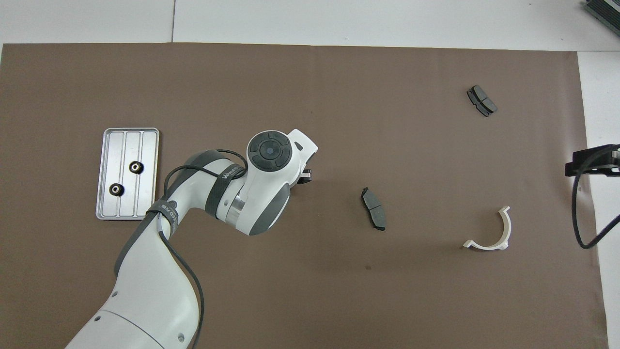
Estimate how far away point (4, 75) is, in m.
0.927
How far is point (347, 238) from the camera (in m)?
0.858
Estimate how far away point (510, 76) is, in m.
0.924
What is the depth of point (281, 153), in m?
0.523
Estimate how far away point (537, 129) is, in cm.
89.6
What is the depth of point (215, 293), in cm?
83.5
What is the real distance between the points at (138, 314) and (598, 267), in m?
1.055
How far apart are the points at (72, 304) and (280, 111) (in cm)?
70.9
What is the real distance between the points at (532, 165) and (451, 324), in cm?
47.0
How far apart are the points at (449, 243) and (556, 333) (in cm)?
33.8
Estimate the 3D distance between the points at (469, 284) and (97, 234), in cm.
96.0
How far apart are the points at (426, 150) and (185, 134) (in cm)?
65.1
